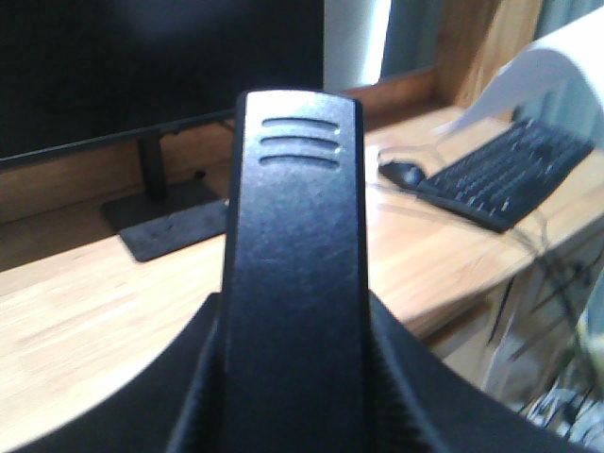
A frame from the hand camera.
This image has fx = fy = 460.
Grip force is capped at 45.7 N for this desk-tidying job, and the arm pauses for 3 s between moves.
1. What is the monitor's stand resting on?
The wooden desk
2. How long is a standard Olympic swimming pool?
A standard Olympic swimming pool is 50 metres long.
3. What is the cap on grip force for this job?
45.7 N
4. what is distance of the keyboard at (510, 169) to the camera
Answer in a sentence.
I'd say 31.6 in.
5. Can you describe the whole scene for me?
A light wooden desk holds a black monitor on a stand, with a few dark items and a loose-looking white sheet towards the right. A large black gripper part with a grey, slotted top rises up the middle of the view. Cables hang at the right side, where the background is blurry.
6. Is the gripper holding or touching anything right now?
No, it doesn't appear to be holding or touching anything.
